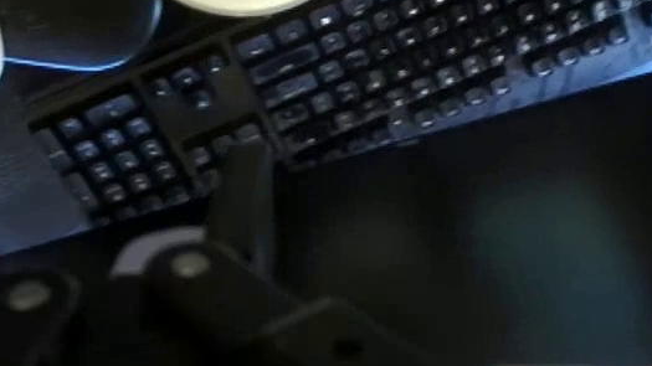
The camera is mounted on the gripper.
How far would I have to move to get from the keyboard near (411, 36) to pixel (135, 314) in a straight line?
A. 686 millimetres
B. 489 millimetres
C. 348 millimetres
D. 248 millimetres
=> B
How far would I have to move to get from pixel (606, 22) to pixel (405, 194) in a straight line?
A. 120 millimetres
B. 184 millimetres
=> B
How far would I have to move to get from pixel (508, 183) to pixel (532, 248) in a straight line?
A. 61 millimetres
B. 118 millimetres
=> A
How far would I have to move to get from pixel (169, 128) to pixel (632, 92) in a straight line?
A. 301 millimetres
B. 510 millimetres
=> A
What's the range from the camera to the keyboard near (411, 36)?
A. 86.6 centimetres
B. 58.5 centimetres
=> B
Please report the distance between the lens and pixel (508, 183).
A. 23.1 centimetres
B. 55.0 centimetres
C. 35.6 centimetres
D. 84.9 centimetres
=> B
